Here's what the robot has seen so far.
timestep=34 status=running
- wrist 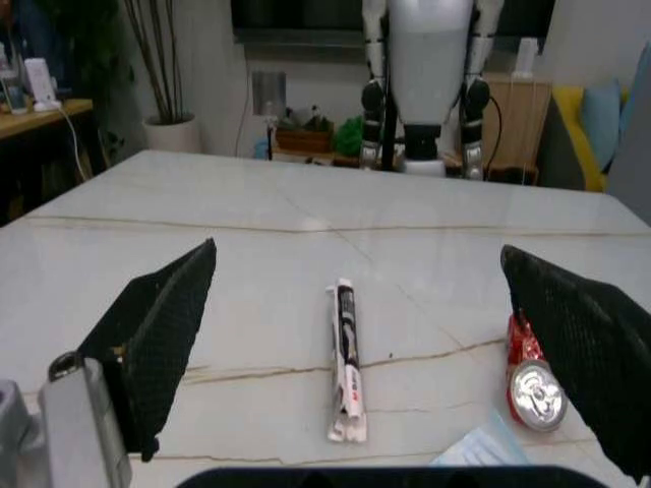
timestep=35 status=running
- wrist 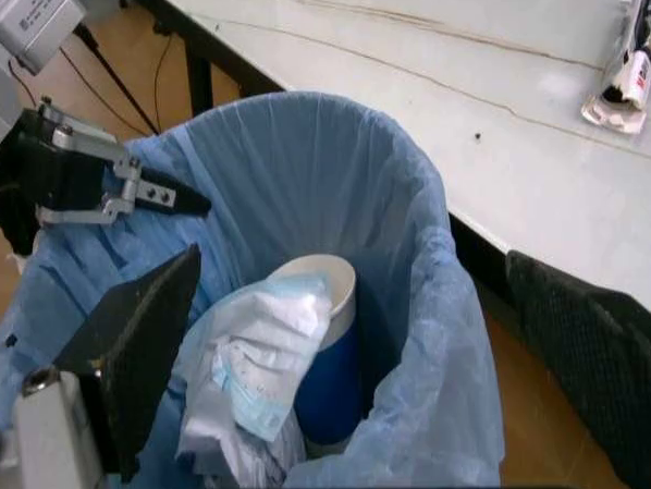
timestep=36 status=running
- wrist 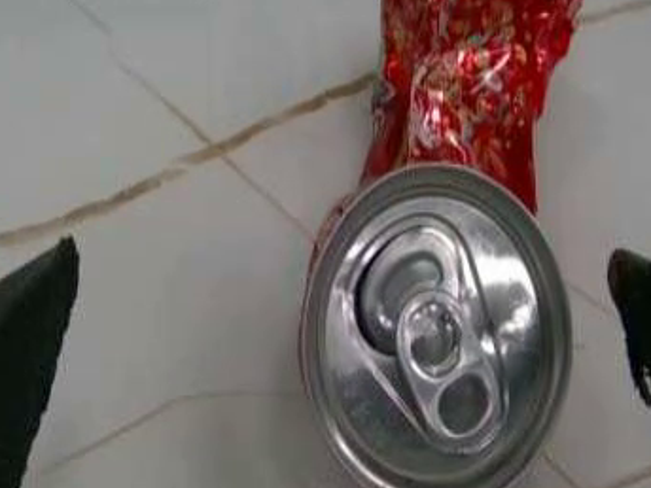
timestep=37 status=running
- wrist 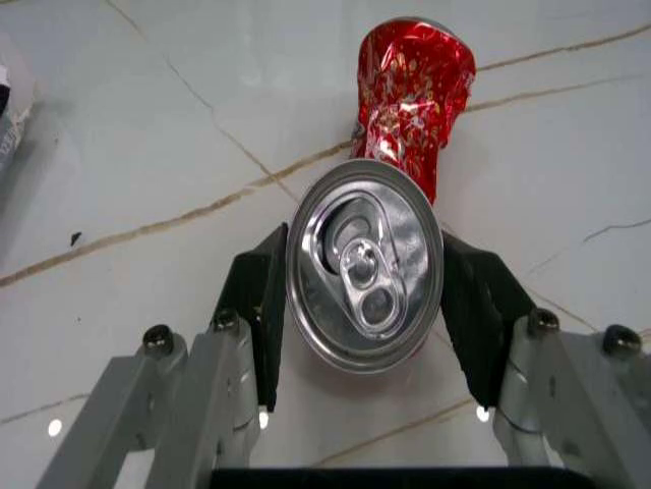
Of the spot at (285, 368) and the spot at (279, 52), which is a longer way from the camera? spot at (279, 52)
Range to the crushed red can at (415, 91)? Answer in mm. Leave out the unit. 150
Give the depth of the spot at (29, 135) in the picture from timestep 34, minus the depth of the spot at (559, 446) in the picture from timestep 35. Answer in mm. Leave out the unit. 461
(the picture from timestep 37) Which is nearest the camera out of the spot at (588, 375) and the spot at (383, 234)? spot at (588, 375)
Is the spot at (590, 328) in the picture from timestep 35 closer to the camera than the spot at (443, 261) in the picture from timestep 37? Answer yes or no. Yes.
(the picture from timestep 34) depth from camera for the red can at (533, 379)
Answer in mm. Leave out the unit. 361
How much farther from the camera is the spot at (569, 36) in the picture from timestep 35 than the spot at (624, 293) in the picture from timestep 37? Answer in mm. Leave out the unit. 233
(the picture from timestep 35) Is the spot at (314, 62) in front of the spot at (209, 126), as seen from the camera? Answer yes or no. No.
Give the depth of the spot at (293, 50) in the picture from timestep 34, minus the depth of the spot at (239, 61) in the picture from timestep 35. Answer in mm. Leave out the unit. 1972
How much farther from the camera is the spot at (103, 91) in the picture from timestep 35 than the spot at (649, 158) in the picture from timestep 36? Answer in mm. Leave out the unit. 1608
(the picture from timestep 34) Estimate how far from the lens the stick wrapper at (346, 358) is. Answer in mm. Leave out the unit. 388
